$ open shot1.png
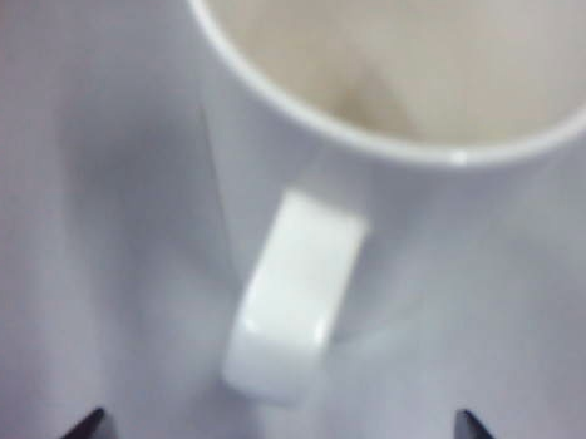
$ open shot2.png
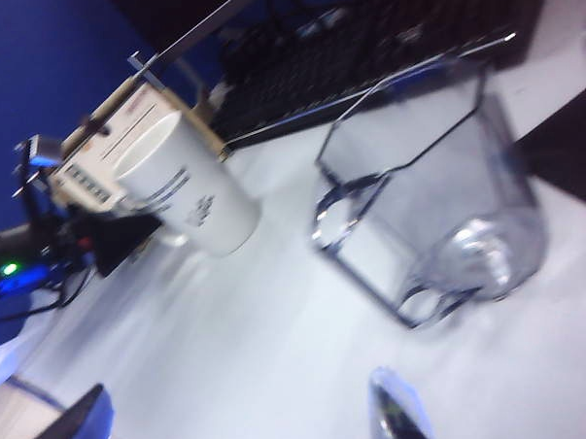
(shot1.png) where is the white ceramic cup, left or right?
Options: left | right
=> right
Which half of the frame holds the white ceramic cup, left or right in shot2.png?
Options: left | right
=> left
